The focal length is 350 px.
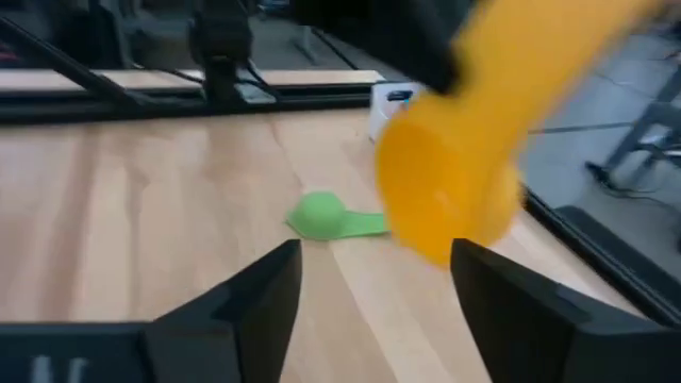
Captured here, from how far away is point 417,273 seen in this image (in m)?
0.36

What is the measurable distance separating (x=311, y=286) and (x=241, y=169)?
19.8 cm

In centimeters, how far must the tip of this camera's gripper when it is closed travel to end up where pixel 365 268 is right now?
25.7

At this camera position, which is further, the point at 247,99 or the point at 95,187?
the point at 247,99

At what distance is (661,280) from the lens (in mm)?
1598

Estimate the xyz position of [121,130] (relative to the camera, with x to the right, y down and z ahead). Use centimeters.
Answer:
(-30.5, -8.8, 47.5)

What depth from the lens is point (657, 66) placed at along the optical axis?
4322 millimetres

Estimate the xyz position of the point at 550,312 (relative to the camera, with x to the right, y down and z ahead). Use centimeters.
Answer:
(3.8, 2.2, 6.2)

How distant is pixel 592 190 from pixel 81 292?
8.566ft

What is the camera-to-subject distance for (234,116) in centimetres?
55.1

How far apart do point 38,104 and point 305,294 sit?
45.1 centimetres

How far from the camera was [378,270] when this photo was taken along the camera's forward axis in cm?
35.9

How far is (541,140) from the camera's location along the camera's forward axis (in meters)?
2.63

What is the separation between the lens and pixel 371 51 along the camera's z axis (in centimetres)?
12.6

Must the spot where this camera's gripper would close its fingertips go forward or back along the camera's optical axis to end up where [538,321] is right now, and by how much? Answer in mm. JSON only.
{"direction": "back", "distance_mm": 44}

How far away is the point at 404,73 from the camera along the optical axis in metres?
0.12

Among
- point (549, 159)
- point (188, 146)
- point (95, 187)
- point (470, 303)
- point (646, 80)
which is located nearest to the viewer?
point (470, 303)

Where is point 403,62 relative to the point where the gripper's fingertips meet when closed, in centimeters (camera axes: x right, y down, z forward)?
(1.0, -6.3, 0.6)

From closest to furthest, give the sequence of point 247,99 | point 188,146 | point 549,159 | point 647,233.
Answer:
1. point 188,146
2. point 247,99
3. point 647,233
4. point 549,159

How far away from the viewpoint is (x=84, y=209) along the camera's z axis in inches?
14.11

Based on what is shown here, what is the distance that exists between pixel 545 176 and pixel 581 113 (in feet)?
4.74

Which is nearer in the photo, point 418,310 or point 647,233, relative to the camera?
point 418,310

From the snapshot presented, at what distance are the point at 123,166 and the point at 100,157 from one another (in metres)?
0.04

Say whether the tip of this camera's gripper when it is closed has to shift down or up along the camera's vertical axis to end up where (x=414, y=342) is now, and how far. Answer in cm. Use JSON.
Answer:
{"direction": "down", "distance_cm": 11.2}

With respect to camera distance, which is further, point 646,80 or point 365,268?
point 646,80

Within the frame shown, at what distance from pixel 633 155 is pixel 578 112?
32.61 inches

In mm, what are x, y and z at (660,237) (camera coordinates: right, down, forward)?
(1748, 243, 1880)
